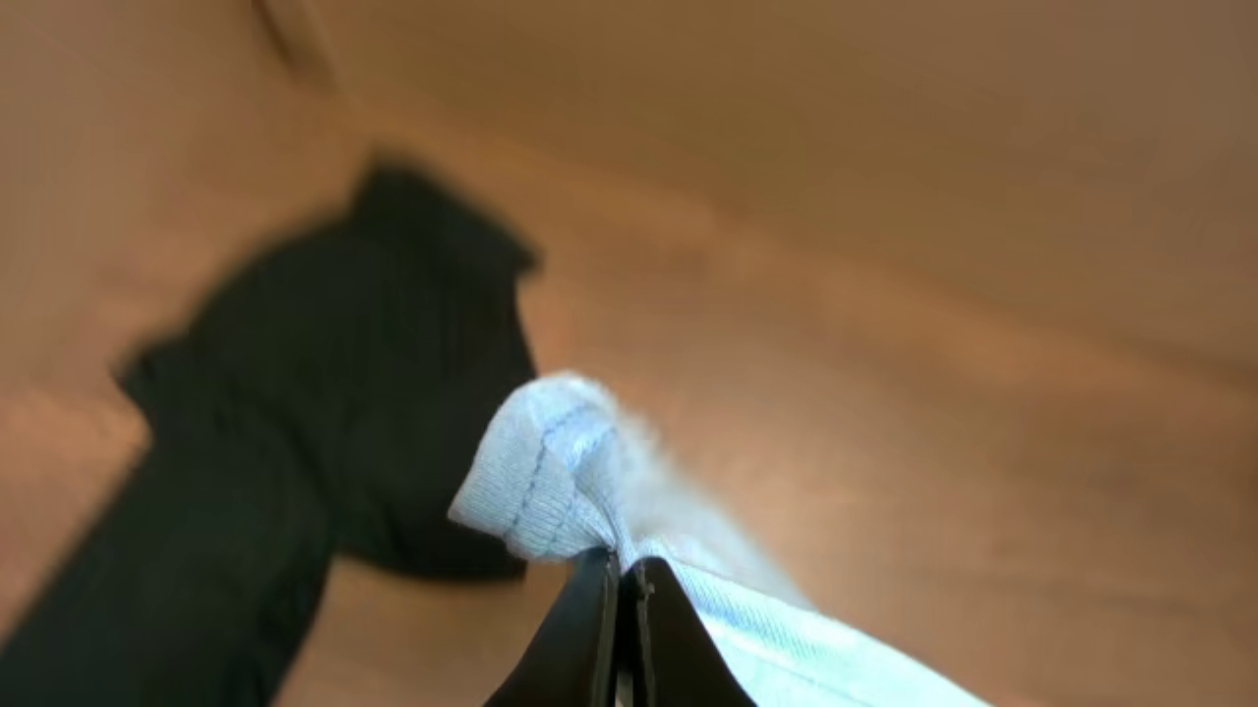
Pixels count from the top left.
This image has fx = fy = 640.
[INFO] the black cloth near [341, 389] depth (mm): 537
